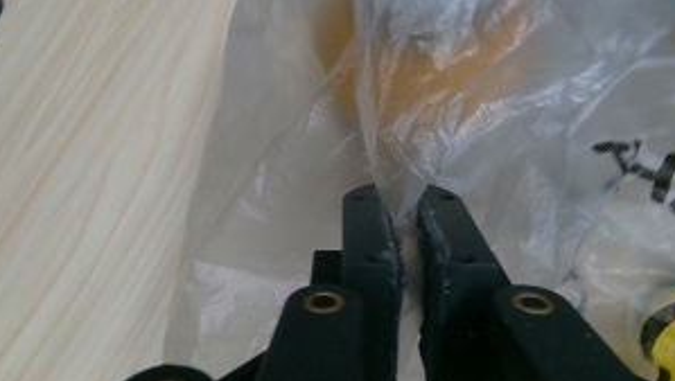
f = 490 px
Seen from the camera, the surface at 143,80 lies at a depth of 10.9 in.
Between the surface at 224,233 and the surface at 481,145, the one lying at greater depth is the surface at 224,233.
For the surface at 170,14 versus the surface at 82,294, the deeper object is the surface at 170,14.
